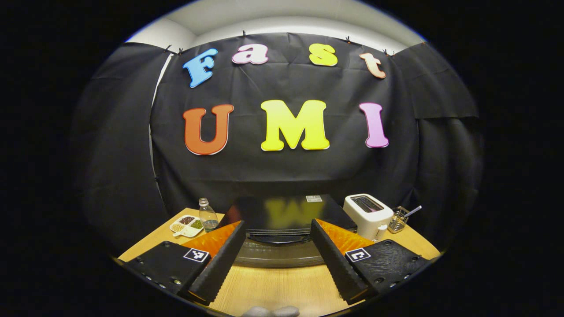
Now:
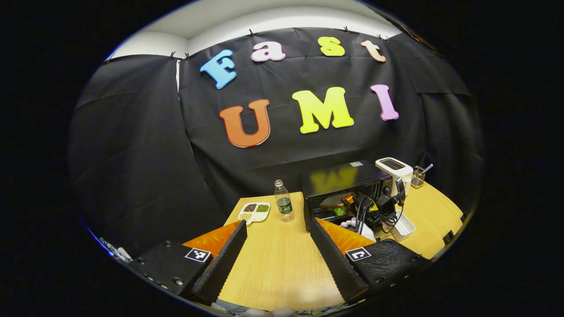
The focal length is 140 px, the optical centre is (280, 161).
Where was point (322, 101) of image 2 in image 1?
[295, 115]
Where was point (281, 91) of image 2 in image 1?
[251, 98]
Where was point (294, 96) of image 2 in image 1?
[263, 105]
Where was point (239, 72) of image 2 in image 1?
[215, 73]
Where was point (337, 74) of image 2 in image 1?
[321, 85]
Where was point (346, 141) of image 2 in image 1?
[315, 168]
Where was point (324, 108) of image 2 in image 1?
[295, 124]
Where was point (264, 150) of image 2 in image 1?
[218, 162]
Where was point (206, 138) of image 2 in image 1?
[166, 137]
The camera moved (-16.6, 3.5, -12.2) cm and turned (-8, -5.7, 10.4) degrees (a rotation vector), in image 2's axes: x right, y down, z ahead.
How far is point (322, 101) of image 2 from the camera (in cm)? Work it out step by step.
Match in image 1: (295, 115)
Lens distortion: too large to triangulate
Depth by eye: about 72.2 cm
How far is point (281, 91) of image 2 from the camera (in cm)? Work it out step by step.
Match in image 1: (251, 98)
Lens distortion: too large to triangulate
Depth by eye: about 71.8 cm
